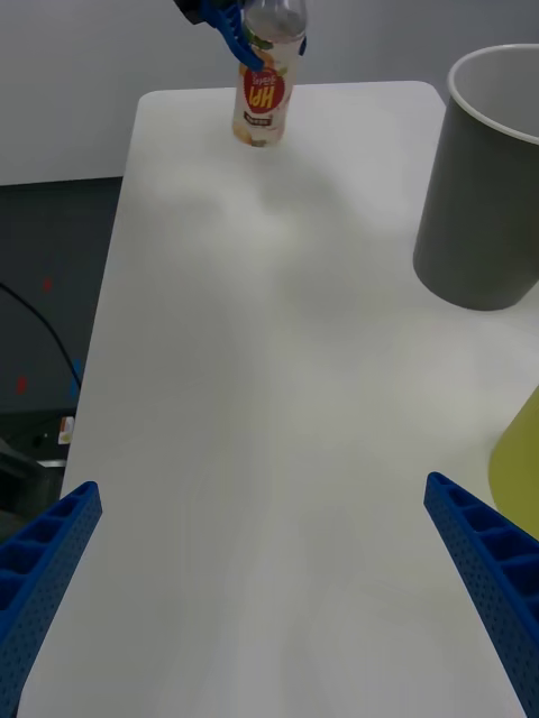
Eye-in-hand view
Give the depth of the spot at <490, 184> relative to the camera. Measure in centimetres. 41.6 cm.
Find the distance between the spot at <203, 0> and the camera. Measure in centimetres. 47.0 cm.
the depth at the spot at <233, 121> (centimetres)? 71.1 cm.
Compute the depth of the spot at <468, 543> in camera coordinates. Measure in centimetres. 13.1 cm.
Depth ordering question: the spot at <472, 632> in front of the spot at <472, 539> relative to the camera? No.
How far from the camera would you say the spot at <389, 539> is (centimetres)? 39.1 cm.
